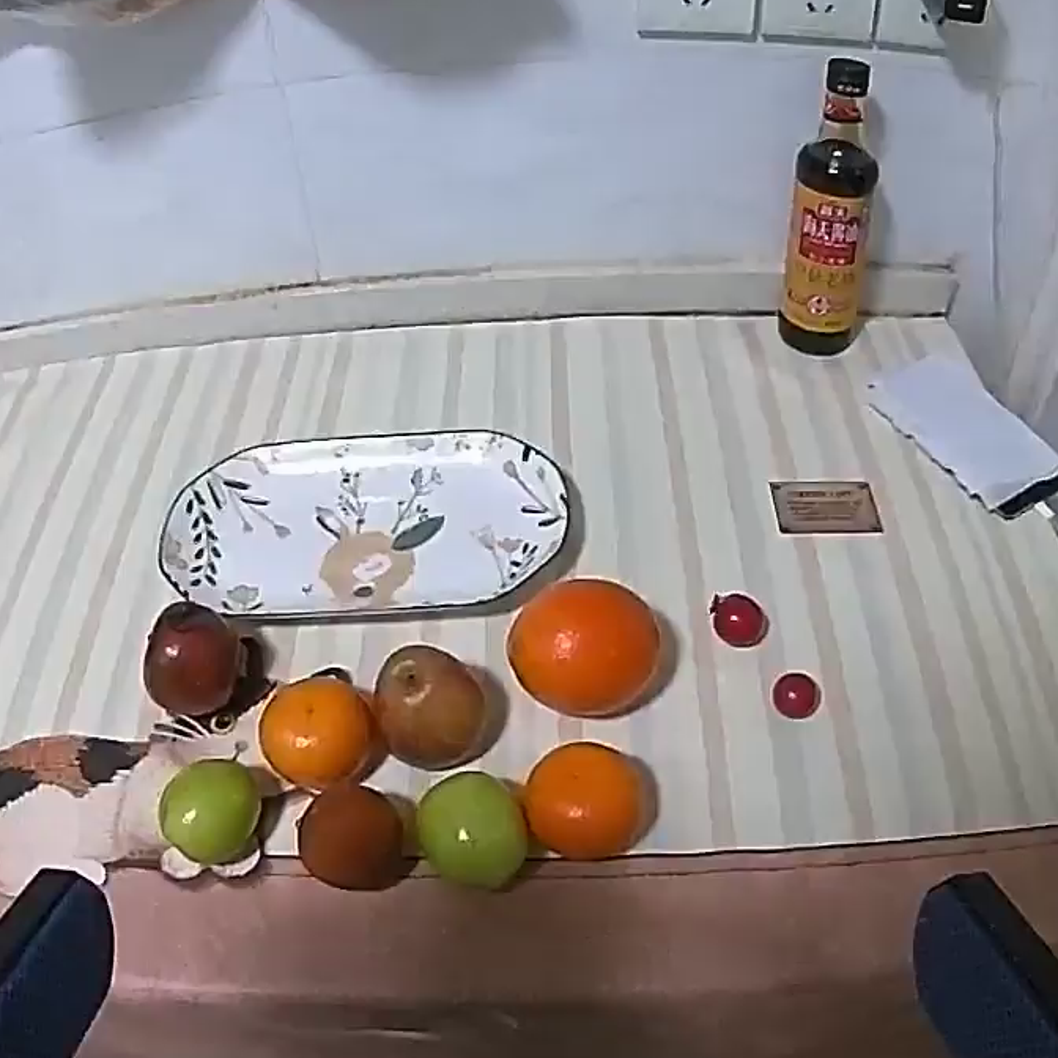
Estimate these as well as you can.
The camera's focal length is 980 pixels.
Operator: If the image is split into two equal columns numbered 0 and 1 from the left, which holds the oval flowered plate at <218, 518>, column 1 or column 0? Answer in JSON.
Robot: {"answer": "column 0"}
Operator: To remove the part of the oval flowered plate at <218, 518> from the shot by discarding one half, right or left, which half goes? Answer in JSON.
Robot: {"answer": "left"}
